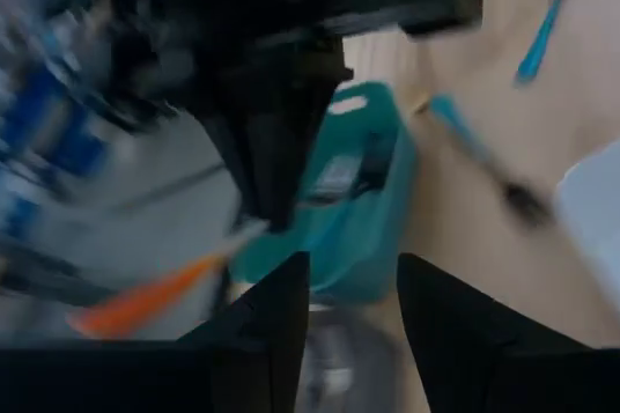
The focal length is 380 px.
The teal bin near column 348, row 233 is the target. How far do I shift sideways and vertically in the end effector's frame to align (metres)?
right: 0.012m; down: 0.100m
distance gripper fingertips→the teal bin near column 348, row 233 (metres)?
0.277m
